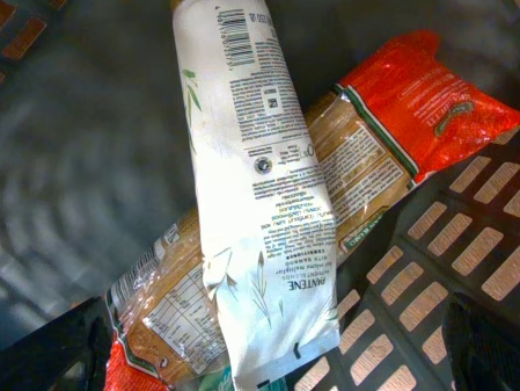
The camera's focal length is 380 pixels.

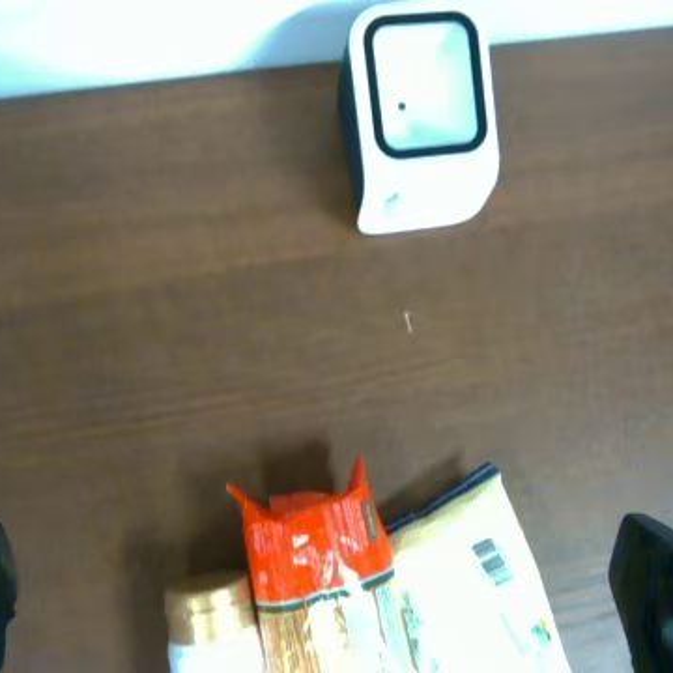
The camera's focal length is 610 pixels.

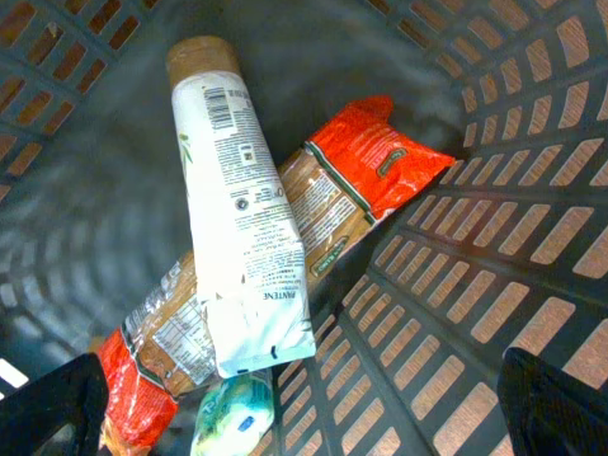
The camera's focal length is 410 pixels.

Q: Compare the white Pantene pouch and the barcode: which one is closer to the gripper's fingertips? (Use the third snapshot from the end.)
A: The white Pantene pouch.
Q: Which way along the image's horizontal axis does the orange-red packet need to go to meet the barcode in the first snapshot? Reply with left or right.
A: Left.
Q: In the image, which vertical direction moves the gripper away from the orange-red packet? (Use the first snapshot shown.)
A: Down.
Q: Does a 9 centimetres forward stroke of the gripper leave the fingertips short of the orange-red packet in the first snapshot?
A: Yes.
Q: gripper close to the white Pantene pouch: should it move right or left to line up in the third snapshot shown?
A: Left.
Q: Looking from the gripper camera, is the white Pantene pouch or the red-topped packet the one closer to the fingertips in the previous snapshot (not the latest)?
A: The red-topped packet.
